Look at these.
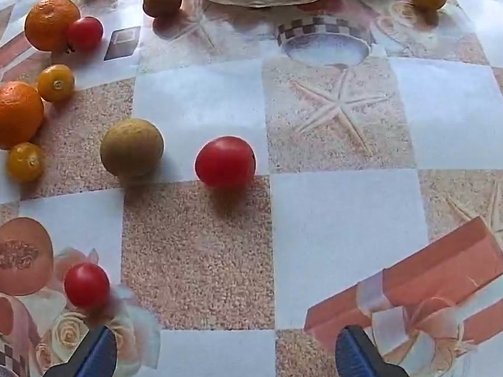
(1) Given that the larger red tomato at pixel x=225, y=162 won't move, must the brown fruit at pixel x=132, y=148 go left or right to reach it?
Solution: right
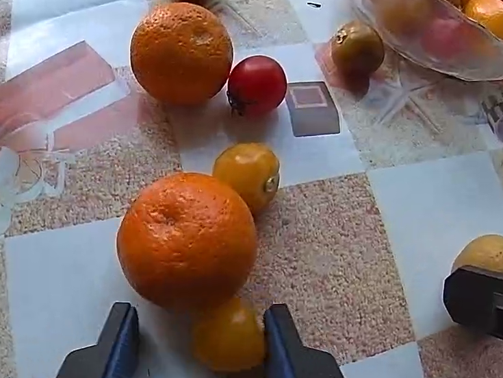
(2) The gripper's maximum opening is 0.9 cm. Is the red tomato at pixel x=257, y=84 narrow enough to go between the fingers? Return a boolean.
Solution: False
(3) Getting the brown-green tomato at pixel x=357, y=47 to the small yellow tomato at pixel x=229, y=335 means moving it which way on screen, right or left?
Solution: left
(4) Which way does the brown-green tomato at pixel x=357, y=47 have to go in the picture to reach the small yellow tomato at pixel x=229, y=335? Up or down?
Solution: down
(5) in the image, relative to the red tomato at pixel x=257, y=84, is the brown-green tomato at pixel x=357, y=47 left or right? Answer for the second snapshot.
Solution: right
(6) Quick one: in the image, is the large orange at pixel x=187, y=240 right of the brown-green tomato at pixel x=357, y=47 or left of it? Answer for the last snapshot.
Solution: left
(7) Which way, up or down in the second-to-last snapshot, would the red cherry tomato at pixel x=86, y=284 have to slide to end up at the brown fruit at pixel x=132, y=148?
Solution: up
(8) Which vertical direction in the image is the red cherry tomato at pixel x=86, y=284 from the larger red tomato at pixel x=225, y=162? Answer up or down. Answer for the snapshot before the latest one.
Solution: down
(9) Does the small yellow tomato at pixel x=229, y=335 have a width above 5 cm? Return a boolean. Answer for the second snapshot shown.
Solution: False
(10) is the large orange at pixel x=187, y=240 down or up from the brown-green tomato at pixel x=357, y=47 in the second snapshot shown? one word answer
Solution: down
